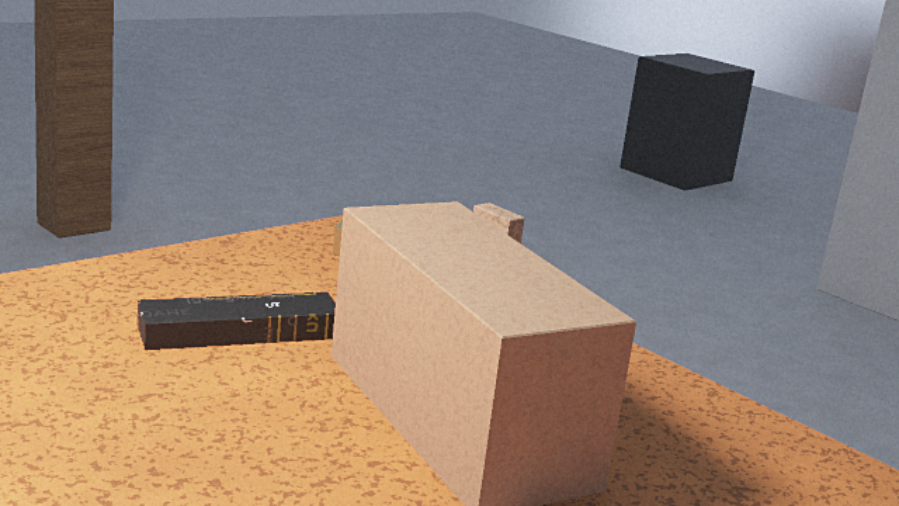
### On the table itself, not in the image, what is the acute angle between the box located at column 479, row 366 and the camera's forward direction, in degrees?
30

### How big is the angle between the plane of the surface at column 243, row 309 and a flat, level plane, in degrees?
0

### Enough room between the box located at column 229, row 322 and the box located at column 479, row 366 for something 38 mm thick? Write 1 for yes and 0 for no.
0

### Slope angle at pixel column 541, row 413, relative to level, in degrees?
90

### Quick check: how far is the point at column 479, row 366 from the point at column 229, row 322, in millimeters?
213

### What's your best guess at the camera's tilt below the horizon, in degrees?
20

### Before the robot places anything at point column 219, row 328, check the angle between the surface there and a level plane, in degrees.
89

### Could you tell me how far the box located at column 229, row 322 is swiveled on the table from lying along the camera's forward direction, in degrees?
66

